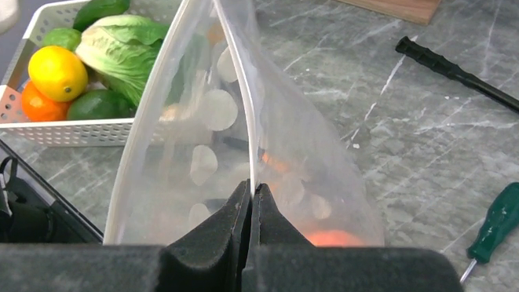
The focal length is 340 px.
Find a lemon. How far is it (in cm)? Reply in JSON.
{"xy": [56, 69], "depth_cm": 40.8}
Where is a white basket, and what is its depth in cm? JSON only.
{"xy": [155, 3], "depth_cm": 47.7}
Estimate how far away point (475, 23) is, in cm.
43.0
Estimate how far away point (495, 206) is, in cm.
32.3
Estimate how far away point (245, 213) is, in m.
0.11
